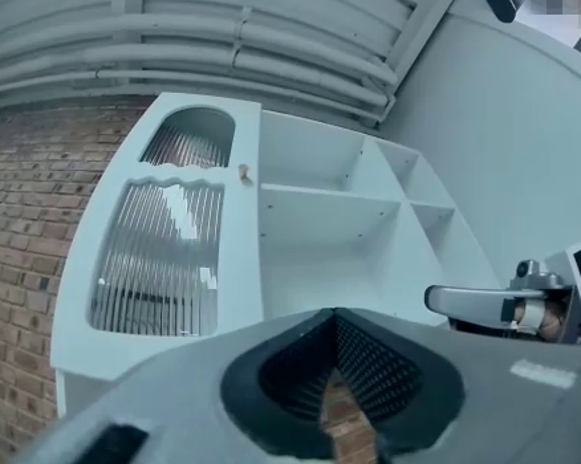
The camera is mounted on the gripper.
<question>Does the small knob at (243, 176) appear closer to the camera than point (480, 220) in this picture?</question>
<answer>yes</answer>
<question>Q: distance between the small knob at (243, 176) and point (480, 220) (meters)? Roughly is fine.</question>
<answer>They're about 1.06 meters apart.</answer>
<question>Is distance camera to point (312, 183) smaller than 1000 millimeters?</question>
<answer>yes</answer>
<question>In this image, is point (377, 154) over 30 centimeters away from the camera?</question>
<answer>yes</answer>
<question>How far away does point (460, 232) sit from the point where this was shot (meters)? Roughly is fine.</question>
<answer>Depth: 0.55 meters.</answer>
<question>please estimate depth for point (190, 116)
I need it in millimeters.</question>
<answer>It's about 451 millimeters away.</answer>
